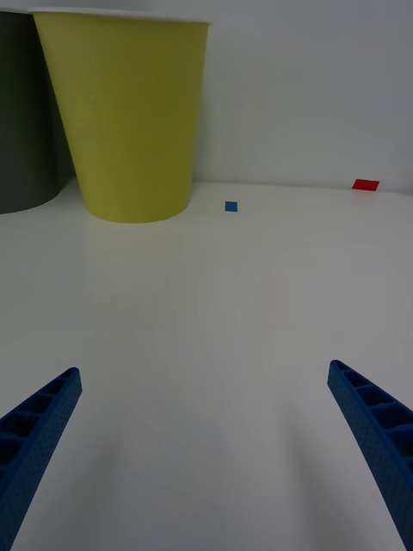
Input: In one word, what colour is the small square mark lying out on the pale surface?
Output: Blue
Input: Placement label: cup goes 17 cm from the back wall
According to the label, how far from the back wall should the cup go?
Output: The cup should go 17 cm from the back wall.
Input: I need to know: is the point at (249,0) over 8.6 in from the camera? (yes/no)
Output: Yes
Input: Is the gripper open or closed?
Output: The gripper is open.
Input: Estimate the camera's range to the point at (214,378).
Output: Roughly 9.8 in
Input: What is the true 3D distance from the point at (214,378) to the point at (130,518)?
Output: Roughly 4.0 in
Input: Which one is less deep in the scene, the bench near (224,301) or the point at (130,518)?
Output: The point at (130,518)
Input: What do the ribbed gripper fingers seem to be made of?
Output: Flexible plastic or rubber
